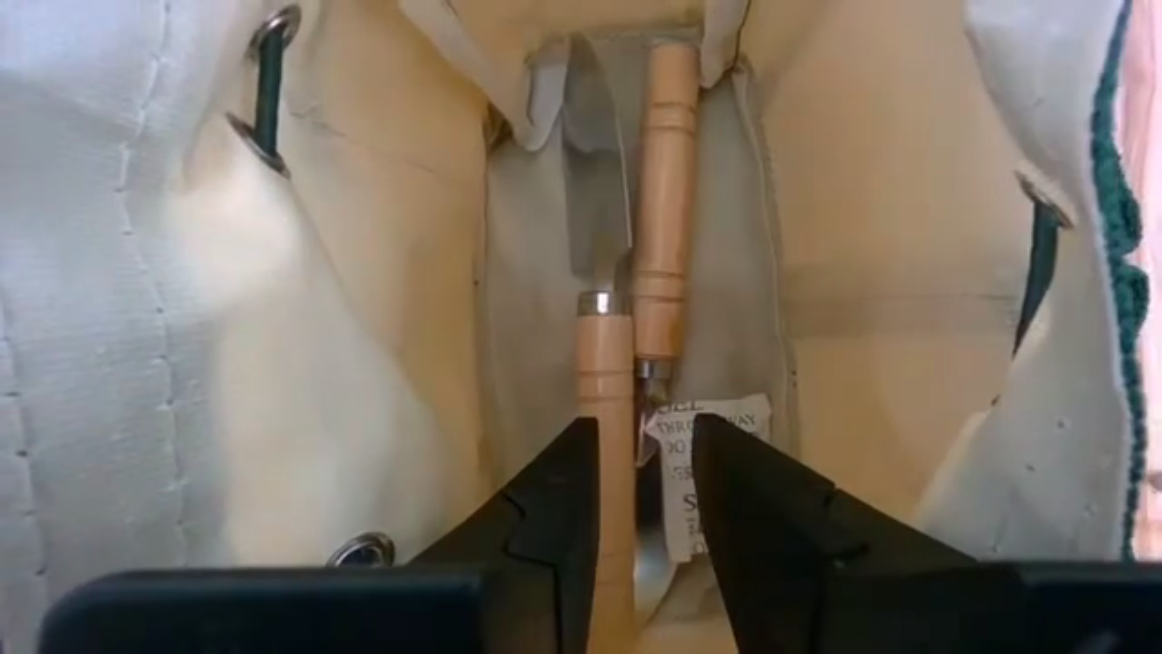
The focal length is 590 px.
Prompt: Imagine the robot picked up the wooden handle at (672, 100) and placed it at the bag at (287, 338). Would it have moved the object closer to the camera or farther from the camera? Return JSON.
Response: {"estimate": "closer"}

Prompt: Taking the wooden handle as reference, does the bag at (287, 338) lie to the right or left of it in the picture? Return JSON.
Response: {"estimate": "left"}

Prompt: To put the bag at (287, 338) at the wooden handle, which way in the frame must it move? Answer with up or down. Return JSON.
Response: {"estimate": "up"}

